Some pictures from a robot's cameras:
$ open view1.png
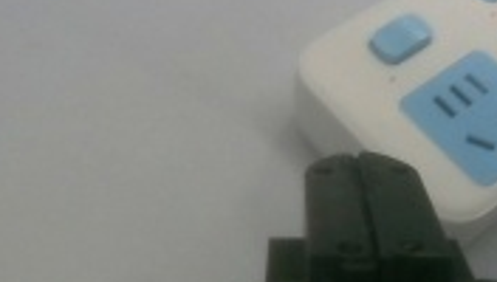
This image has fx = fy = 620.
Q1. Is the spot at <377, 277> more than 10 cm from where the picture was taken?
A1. no

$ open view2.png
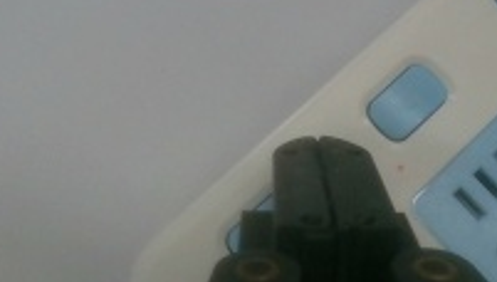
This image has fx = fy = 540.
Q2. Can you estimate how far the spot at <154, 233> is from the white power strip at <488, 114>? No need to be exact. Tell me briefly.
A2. Estimated: 9 cm.

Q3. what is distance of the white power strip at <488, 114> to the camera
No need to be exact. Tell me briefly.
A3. Estimated at 12 cm.

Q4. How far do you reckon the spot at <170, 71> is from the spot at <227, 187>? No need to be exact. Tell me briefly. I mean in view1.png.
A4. Best guess: 5 cm.

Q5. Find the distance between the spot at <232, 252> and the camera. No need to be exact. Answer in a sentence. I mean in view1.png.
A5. I'd say 18 cm.

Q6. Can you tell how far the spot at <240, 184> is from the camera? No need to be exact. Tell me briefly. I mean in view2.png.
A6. Somewhere near 12 cm.

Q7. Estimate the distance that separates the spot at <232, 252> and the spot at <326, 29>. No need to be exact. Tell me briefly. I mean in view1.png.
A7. About 9 cm apart.

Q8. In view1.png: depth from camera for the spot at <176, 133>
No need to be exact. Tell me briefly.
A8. Around 20 cm.

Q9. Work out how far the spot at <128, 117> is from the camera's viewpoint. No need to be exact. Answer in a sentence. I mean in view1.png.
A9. It's roughly 20 cm from the lens.

